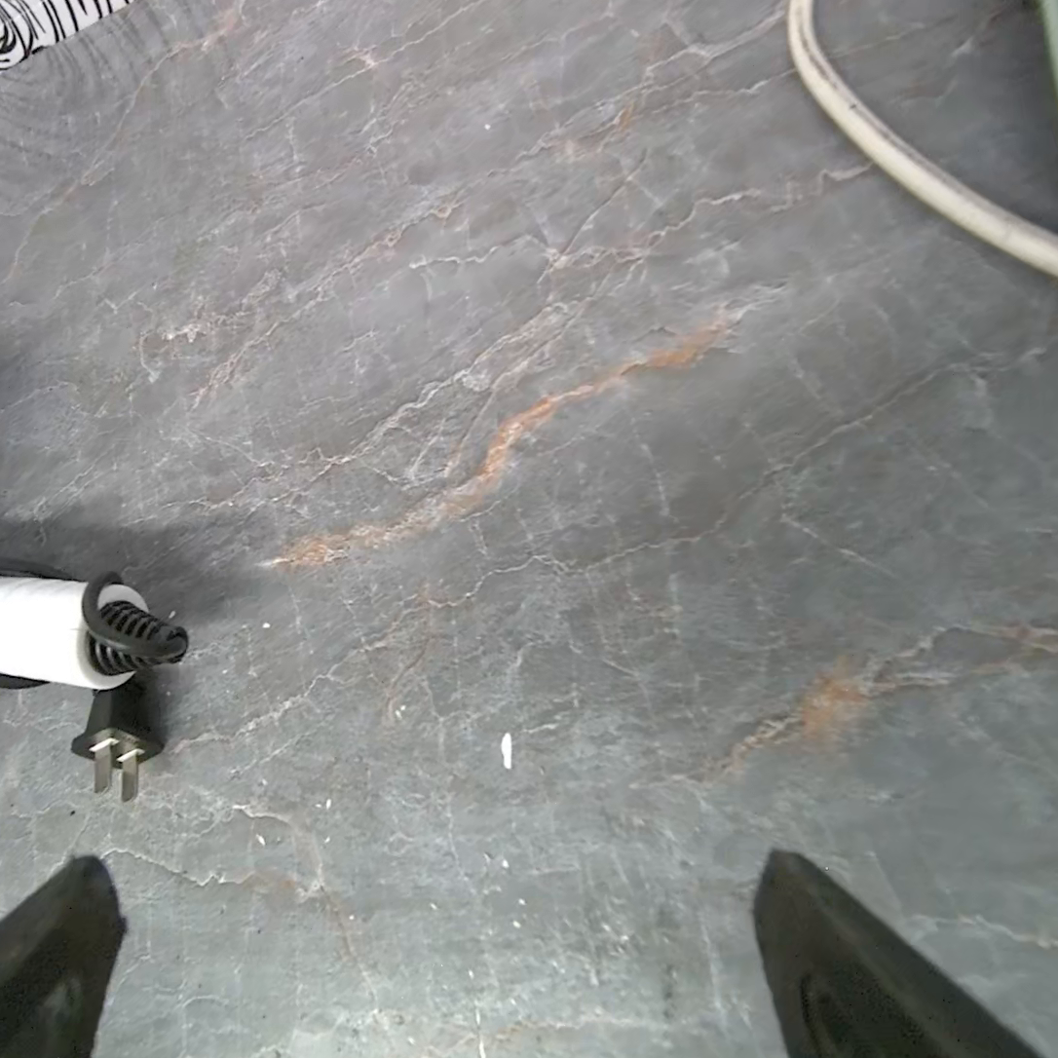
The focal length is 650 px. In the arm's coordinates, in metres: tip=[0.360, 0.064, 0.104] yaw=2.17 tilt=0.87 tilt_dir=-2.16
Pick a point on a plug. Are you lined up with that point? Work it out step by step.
Plug: pixel (118, 741)
Where the gripper would land if lowered straight down: (584, 824)
Error right in the picture ≈ -0.168 m
Error up in the picture ≈ 0.019 m
Picture right, in the arm's axes = (cos(yaw), sin(yaw)) = (cos(2.17), sin(2.17)) = (-0.564, 0.826)
Picture up, in the arm's axes = (-sin(yaw), cos(yaw)) = (-0.826, -0.564)
Move = error right * picture right + error up * picture up = -0.168 * (-0.564, 0.826) + 0.019 * (-0.826, -0.564) = (0.079, -0.149) m
Goal = tip + move = (0.360, 0.064) + (0.079, -0.149) = (0.439, -0.085) m
Distance to move = sqrt(0.079^2 + (-0.149)^2) = 0.169 m
Lined up (within 0.02 m)? 0.169 >= 0.02, so no
